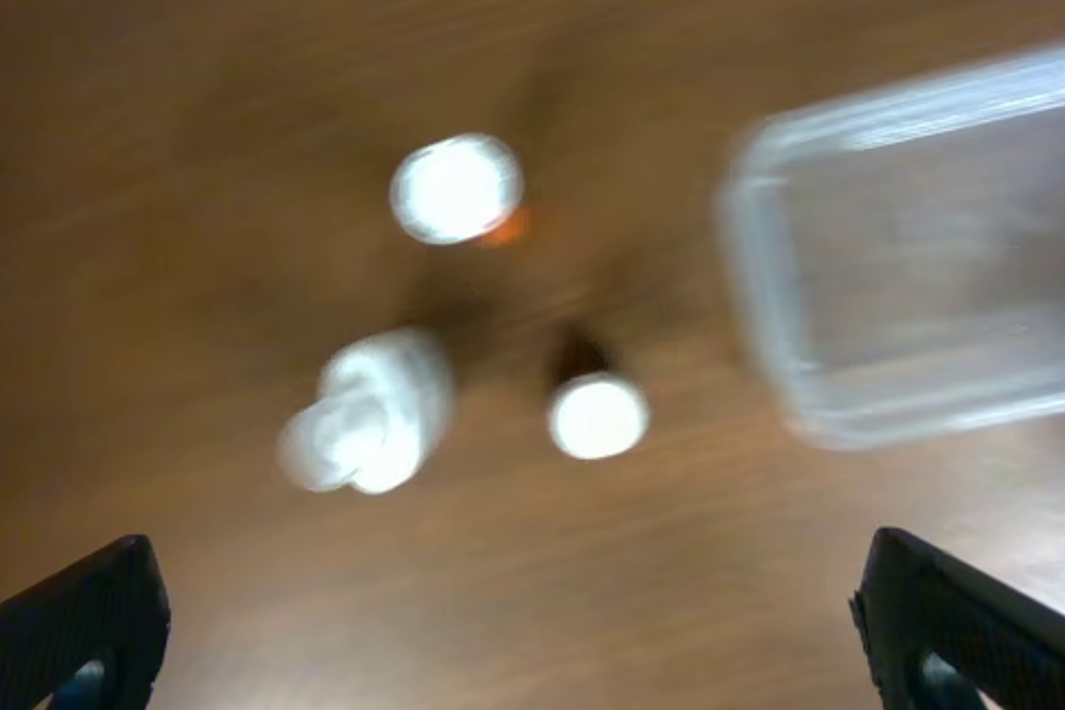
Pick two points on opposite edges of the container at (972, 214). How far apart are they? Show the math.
True span ≈ 18.0 cm
Opposite edges: (964, 71), (1028, 415)
Span in the image = sqrt((1028 - 964)^2 + (415 - 71)^2) = 350 px
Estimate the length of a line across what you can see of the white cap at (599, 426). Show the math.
True span ≈ 3.2 cm
Opposite edges: (599, 373), (599, 458)
Span in the image = 458 - 373 = 85 px
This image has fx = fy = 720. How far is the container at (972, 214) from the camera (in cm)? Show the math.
Distance from the camera = focal length * true span / span in the image = 720 * 18.0 / 350 = 37.0 cm
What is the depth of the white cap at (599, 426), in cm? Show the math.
Distance from the camera = focal length * true span / span in the image = 720 * 3.2 / 85 = 27.1 cm
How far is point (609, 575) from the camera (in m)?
0.388
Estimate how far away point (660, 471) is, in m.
0.383
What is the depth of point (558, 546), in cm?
38.9
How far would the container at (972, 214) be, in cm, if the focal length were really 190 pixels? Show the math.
Distance from the camera = focal length * true span / span in the image = 190 * 18.0 / 350 = 9.8 cm
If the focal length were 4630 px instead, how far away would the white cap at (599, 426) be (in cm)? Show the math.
Distance from the camera = focal length * true span / span in the image = 4630 * 3.2 / 85 = 174.3 cm
